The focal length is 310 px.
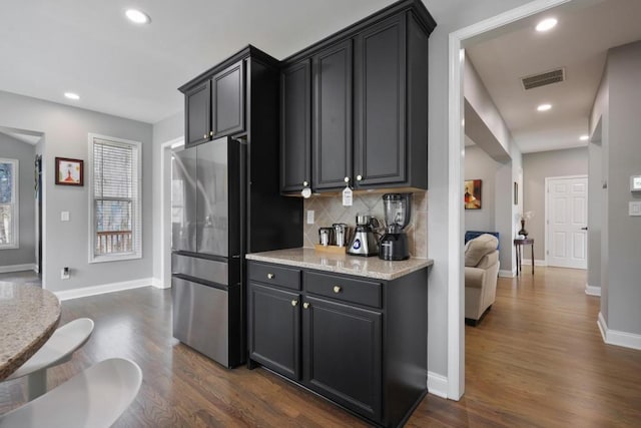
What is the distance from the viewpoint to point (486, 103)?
3.98 metres

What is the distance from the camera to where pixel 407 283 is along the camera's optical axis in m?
1.86

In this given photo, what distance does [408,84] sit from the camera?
6.31 ft

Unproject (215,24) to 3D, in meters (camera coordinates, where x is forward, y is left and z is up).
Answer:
(2.55, 0.85, 1.54)

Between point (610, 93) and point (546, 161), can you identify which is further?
point (546, 161)

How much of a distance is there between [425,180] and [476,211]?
17.3 feet

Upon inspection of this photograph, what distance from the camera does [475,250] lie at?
11.1 ft

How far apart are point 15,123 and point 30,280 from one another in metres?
3.16

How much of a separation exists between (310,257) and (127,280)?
409 cm

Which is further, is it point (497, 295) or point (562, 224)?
point (562, 224)

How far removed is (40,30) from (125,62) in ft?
2.24

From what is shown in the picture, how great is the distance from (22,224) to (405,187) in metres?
8.20

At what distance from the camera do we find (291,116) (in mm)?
2553

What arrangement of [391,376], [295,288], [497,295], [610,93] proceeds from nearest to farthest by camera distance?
[391,376]
[295,288]
[610,93]
[497,295]

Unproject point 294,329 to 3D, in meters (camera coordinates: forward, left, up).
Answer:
(2.07, 0.17, -0.76)

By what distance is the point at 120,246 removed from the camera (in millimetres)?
4961

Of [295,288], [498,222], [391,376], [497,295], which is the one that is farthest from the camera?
[498,222]

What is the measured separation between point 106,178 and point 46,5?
2.95 meters

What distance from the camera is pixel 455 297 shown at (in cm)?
203

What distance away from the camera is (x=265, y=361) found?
2.28 meters

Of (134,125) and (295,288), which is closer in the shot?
(295,288)

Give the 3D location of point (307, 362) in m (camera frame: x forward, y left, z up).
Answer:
(2.00, 0.08, -0.95)

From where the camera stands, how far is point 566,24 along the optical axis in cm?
264
